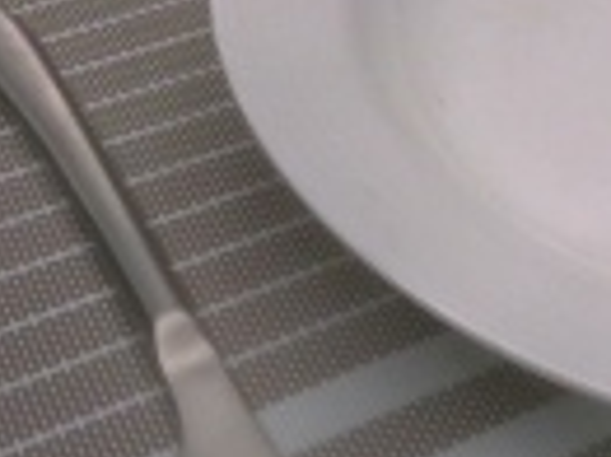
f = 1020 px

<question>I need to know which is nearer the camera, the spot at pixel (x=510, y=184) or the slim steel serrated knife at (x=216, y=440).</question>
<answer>slim steel serrated knife at (x=216, y=440)</answer>
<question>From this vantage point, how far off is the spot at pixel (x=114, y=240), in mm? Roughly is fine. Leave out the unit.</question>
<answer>208</answer>
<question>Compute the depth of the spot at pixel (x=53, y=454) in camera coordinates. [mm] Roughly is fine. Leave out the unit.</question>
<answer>180</answer>
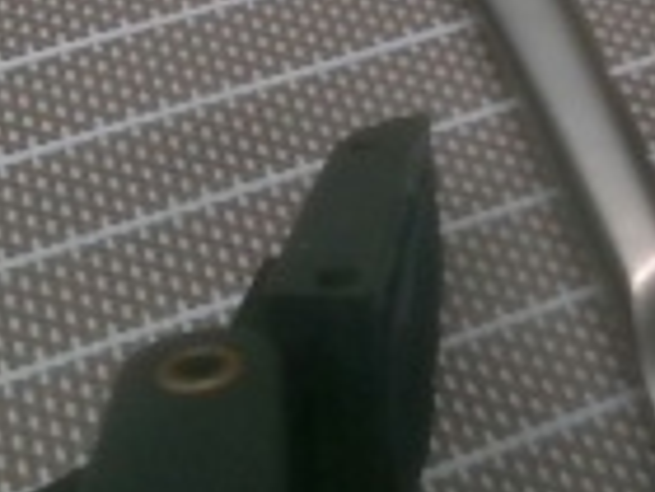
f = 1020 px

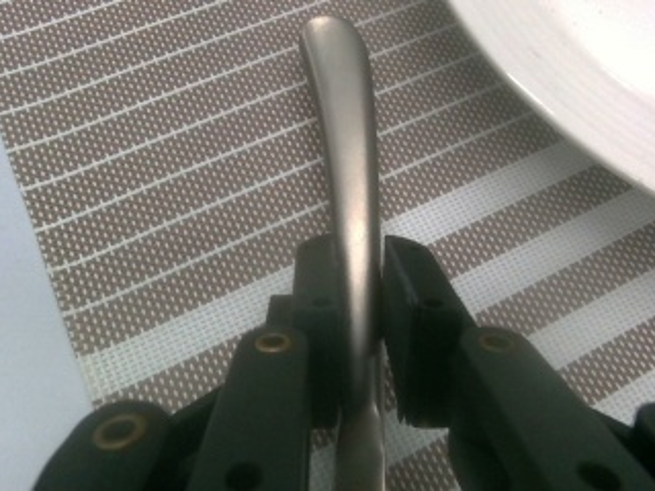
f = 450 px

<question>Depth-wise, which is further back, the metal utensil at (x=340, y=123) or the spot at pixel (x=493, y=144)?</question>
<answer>spot at pixel (x=493, y=144)</answer>
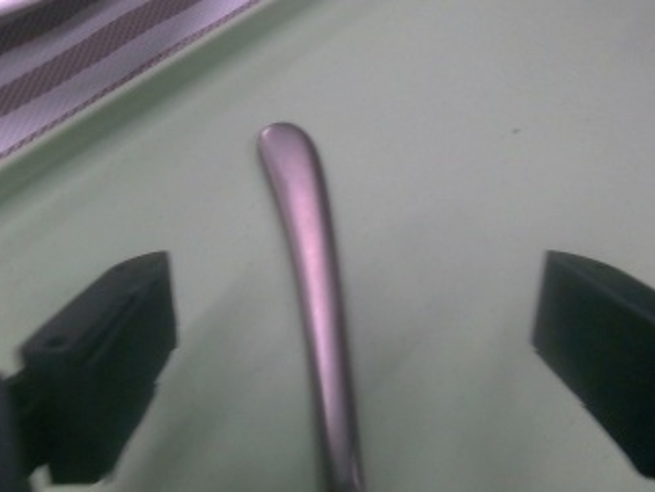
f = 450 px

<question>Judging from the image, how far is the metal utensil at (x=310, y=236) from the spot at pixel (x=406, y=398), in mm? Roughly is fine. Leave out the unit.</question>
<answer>54</answer>
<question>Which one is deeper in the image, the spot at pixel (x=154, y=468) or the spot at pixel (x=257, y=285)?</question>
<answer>spot at pixel (x=257, y=285)</answer>
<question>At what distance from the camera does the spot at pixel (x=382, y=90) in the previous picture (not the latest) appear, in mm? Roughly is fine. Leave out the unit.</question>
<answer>137</answer>
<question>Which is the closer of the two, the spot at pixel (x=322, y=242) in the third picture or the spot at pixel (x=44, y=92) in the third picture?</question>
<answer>spot at pixel (x=322, y=242) in the third picture</answer>
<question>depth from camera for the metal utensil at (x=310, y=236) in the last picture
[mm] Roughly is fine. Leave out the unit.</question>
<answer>136</answer>
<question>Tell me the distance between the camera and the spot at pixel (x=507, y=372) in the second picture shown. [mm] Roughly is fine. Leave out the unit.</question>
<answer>114</answer>
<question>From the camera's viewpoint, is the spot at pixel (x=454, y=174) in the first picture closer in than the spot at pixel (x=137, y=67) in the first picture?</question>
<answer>yes</answer>
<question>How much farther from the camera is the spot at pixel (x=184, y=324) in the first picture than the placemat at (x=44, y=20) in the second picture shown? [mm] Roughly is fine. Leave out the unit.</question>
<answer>63</answer>
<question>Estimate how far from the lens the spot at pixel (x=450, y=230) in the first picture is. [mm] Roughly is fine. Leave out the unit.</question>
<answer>182</answer>
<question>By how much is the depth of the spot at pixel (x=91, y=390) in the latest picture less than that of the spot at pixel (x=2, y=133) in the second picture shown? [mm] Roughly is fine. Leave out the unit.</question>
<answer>67</answer>
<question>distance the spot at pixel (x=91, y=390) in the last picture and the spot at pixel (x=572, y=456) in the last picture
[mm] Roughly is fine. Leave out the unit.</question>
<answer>128</answer>
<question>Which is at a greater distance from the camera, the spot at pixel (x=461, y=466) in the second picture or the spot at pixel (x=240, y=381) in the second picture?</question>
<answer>spot at pixel (x=461, y=466) in the second picture</answer>
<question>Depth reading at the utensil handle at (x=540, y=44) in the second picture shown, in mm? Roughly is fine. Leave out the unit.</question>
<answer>124</answer>
